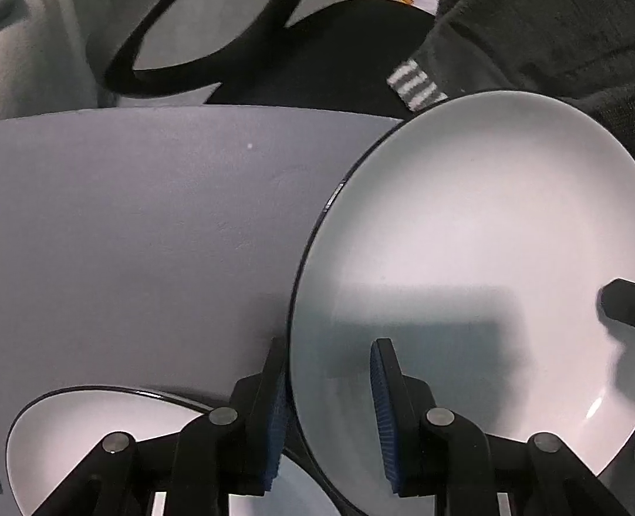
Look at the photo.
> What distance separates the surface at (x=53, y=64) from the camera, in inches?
Around 17.9 in
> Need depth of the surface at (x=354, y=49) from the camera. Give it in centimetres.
Around 34.2 cm
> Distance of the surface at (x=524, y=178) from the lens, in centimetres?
Around 11.6 cm
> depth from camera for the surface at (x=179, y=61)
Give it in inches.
Around 29.5 in
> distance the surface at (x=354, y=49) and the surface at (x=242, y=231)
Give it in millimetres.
Around 310 mm
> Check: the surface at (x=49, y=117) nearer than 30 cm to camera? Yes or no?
Yes
